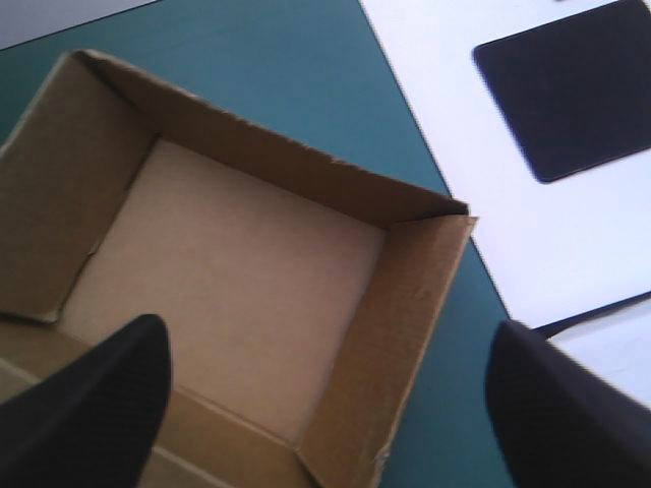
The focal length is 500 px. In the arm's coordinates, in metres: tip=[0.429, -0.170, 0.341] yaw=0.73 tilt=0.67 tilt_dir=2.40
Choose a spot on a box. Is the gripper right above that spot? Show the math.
Box: pixel (295, 268)
Going straight down, the gripper lands at: (349, 370)
Error right in the image ≈ -0.045 m
Error up in the image ≈ 0.078 m
Image right, in the arm's axes = (cos(yaw), sin(yaw)) = (cos(0.73), sin(0.73)) = (0.745, 0.667)
Image up, in the arm's axes = (-sin(yaw), cos(yaw)) = (-0.667, 0.745)
Move = error right × image right + error up × image up = -0.045 × (0.745, 0.667) + 0.078 × (-0.667, 0.745) = (-0.086, 0.028) m
New position = tip + move = (0.429, -0.170) + (-0.086, 0.028) = (0.343, -0.142) m
Length of the move = √((-0.086)² + 0.028²) = 0.090 m
Lined up (within 0.02 m)? 0.090 ≥ 0.02, so no
